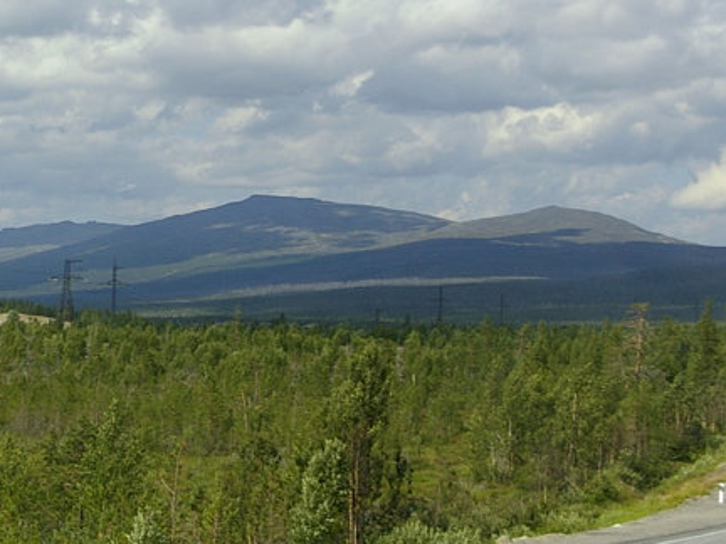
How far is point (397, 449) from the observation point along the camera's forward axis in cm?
6966

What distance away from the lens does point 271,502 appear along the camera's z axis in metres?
77.9

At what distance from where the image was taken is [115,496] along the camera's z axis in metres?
74.6

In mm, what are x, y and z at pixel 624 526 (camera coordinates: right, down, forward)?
(8218, 8168, 47520)

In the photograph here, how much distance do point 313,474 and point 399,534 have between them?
26681 millimetres

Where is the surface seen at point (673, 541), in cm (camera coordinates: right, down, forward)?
(767, 679, 3754)

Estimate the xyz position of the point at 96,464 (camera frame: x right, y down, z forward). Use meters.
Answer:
(-15.22, 11.03, 78.44)

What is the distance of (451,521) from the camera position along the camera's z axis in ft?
204

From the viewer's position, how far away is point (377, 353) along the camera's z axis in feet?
212

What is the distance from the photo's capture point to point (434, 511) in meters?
77.3

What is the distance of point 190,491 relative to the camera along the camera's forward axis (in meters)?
79.5

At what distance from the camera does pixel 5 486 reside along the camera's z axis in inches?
2959

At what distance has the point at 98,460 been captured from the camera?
7863 centimetres
